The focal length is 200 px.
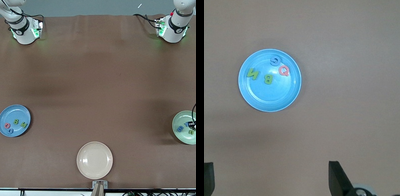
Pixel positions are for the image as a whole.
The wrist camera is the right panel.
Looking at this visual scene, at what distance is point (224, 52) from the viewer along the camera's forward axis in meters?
0.608

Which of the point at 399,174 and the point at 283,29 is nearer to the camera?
the point at 283,29

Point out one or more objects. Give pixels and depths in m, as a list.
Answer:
- blue plate [258, 94]: 0.623 m

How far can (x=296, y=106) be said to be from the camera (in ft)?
2.110

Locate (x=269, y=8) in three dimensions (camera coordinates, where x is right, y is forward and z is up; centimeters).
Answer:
(-10.4, 61.0, 28.7)

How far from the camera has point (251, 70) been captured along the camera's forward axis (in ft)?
2.014

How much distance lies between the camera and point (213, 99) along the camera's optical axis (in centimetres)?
61.5

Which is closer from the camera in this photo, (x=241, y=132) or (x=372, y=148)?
(x=241, y=132)

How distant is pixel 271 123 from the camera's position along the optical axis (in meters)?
0.639

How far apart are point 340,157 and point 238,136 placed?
34.8cm

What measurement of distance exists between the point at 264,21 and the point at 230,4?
4.77 inches

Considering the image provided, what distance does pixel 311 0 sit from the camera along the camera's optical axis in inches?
24.41

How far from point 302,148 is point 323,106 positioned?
0.154m

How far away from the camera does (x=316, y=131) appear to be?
0.656m

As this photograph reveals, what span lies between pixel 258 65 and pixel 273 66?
0.160 feet

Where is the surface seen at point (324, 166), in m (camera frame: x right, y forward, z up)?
(0.076, 0.668, -0.229)

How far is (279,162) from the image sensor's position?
0.652 metres
